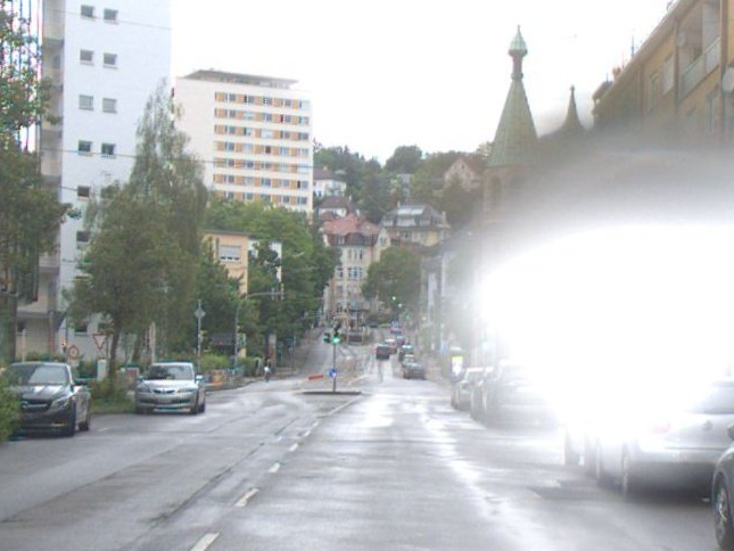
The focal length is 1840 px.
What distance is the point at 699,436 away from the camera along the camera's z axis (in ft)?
69.3

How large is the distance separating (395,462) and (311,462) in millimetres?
1219

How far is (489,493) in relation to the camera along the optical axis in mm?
20472

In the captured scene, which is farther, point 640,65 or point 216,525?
point 640,65

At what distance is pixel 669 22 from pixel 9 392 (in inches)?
1698

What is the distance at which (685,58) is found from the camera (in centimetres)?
6756

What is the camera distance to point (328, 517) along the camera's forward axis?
17053mm

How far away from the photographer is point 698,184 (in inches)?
2648

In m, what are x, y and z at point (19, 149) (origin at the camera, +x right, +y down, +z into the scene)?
(-6.13, -2.10, 32.93)

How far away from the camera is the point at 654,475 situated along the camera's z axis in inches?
852

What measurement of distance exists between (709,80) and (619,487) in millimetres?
41177

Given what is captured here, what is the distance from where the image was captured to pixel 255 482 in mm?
21235

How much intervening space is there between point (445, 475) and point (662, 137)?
165 feet

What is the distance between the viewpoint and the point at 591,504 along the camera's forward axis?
19.2 m

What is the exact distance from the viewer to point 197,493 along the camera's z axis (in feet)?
63.7

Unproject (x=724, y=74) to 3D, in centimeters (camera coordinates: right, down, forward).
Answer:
(1133, -607, 5811)

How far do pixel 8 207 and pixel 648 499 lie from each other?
1752cm

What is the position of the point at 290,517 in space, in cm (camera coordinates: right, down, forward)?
(-69, 212, 1686)

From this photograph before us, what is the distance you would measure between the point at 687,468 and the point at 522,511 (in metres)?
3.68
